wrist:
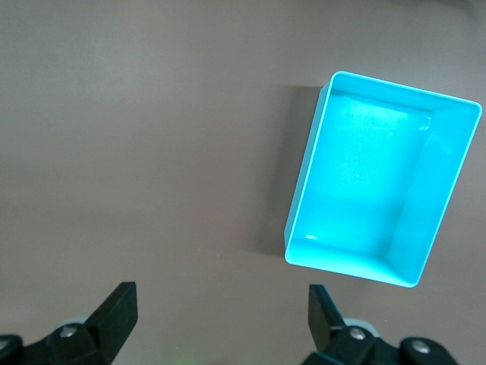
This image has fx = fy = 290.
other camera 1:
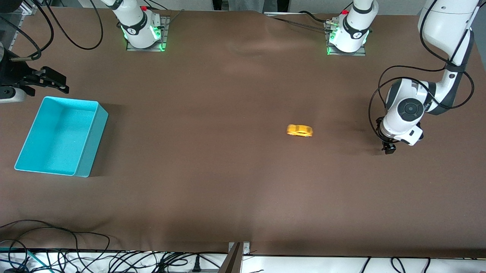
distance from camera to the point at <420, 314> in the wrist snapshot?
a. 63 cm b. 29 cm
a.
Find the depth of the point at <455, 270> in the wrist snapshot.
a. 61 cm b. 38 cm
a.
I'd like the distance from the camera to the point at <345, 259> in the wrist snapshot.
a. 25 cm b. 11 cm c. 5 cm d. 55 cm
d.
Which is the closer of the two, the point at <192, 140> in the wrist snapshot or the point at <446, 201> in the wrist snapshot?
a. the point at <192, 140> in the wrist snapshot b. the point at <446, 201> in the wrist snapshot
b.
